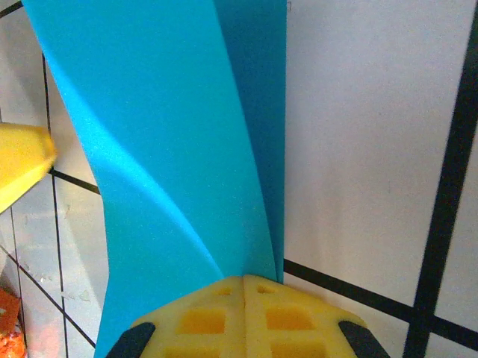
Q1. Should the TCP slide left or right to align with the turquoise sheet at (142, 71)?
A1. left

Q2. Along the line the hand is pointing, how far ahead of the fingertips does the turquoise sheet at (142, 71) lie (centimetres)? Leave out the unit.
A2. 2

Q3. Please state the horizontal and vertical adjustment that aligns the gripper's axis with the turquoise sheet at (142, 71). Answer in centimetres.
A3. left by 3 and up by 6

